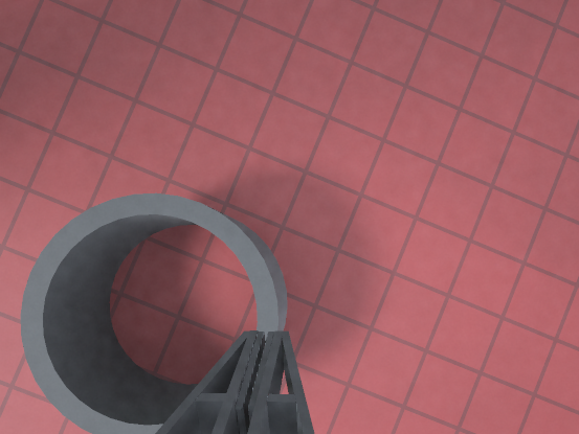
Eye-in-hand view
<question>gripper has to go right for the roll of tape at column 83, row 323?
(A) No
(B) Yes</question>
<answer>A</answer>
<question>Tell me the along-axis distance from the gripper's tips to the roll of tape at column 83, row 323.
(A) 70 mm
(B) 204 mm
(C) 41 mm
(D) 120 mm</question>
<answer>A</answer>
<question>Is the point at column 42, row 297 leftward or rightward of the gripper?
(A) left
(B) right</question>
<answer>A</answer>
<question>side-to-side offset of the point at column 323, row 383 from fingertips</question>
<answer>7 mm right</answer>
